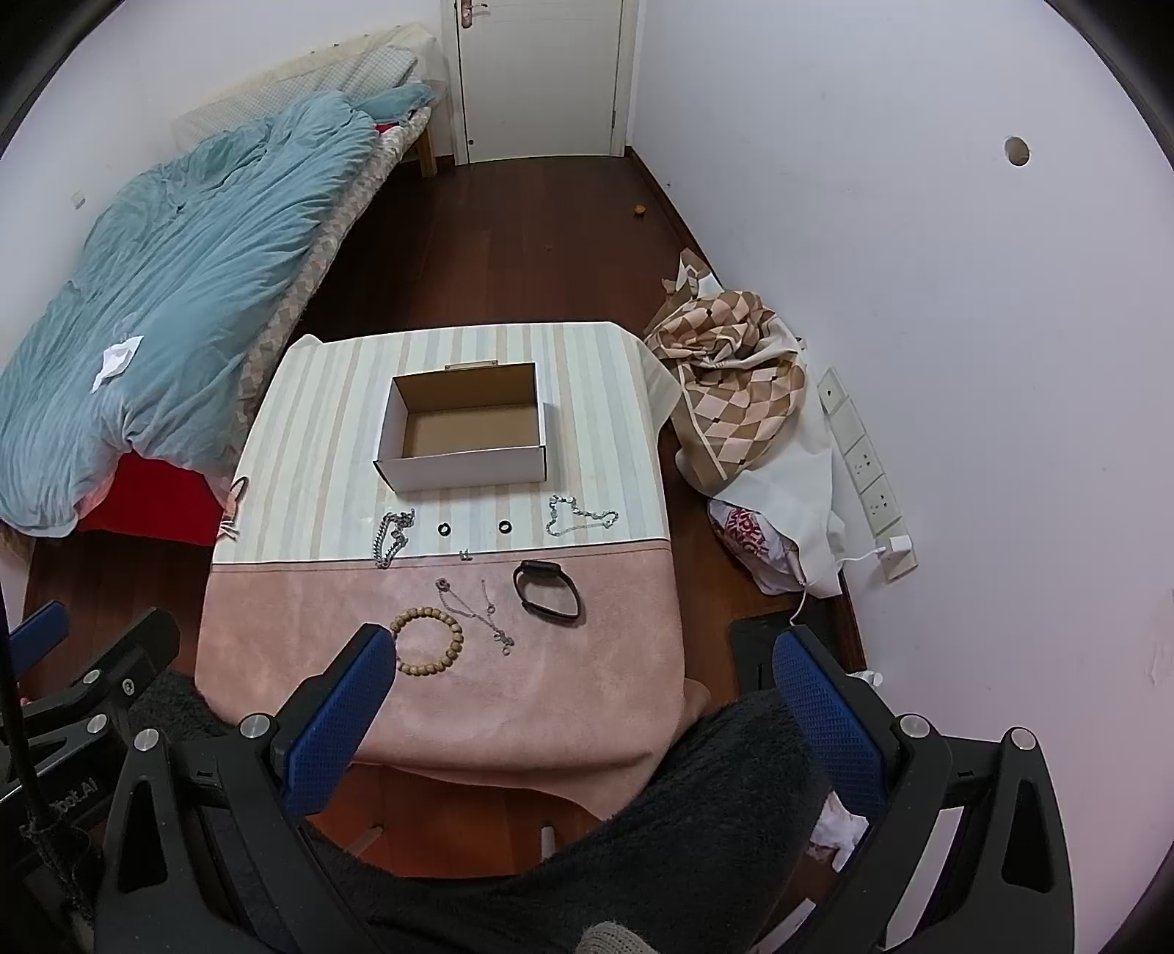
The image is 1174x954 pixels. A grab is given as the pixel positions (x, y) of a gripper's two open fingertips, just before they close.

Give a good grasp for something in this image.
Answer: [[374, 426], [412, 426]]

